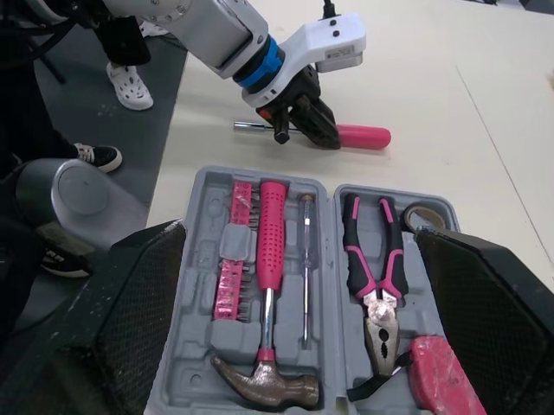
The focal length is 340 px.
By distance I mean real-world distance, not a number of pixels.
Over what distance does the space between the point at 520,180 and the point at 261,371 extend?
1.206ft

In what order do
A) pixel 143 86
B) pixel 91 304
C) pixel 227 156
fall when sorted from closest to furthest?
pixel 91 304 < pixel 227 156 < pixel 143 86

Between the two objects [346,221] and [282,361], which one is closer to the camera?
[282,361]

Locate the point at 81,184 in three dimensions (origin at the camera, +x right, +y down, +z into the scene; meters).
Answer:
(-0.209, -0.028, 0.359)

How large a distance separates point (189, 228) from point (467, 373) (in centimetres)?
23.0

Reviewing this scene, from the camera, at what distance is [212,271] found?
267 mm

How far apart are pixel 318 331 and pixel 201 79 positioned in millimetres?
328

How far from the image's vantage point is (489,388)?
6.9 cm

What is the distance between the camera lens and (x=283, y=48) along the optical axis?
1.033 ft

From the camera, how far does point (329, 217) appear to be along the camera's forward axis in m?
0.298

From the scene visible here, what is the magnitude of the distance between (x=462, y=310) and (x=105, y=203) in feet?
1.266

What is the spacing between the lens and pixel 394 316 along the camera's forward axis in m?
0.258

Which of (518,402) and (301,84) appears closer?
(518,402)

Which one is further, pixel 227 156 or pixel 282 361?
pixel 227 156

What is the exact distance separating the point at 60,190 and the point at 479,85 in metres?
0.562

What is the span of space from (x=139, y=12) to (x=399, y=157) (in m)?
0.288

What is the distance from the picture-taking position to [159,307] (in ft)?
0.262

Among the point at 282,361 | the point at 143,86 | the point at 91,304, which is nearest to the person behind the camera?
the point at 91,304

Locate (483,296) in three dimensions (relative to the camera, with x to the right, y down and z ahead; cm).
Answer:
(4.3, 1.8, 6.9)

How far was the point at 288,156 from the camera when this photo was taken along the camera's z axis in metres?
0.361

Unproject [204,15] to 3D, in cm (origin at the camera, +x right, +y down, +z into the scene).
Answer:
(-5.6, -15.0, 25.8)

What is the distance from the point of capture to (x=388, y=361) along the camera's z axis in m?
0.240

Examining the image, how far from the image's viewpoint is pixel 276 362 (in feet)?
0.763
